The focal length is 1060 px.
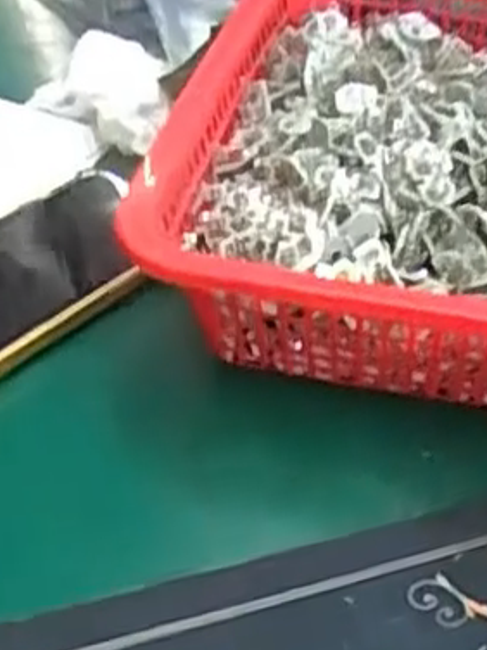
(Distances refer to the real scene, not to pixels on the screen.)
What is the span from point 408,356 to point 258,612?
114mm

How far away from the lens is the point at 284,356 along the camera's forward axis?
423mm

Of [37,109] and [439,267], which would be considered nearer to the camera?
[439,267]

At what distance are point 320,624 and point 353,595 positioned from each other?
0.017 m

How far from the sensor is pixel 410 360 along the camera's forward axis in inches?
15.74

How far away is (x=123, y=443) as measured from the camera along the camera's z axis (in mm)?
561

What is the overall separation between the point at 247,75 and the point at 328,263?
0.149m

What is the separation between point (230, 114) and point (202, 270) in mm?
133

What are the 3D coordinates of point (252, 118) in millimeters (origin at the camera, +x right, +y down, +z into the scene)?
(5, -90, 496)

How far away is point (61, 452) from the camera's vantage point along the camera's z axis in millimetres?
567

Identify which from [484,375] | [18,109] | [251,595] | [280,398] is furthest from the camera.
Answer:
[18,109]

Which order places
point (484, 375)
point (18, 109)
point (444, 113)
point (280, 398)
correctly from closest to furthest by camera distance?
point (484, 375) < point (444, 113) < point (280, 398) < point (18, 109)

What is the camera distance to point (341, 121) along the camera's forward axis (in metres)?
0.466

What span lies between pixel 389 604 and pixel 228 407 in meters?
0.216

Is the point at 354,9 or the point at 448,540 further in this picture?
the point at 354,9

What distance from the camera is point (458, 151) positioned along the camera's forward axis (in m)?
0.459

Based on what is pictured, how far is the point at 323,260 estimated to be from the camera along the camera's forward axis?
0.393 meters

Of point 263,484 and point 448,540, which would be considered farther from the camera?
point 263,484

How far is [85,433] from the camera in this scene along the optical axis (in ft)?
1.825

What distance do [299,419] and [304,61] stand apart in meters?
0.172

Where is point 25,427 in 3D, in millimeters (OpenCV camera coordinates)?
(-111, 54, 559)

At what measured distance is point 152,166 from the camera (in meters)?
0.452

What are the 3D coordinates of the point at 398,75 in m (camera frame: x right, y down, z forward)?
(0.072, -0.113, 0.508)
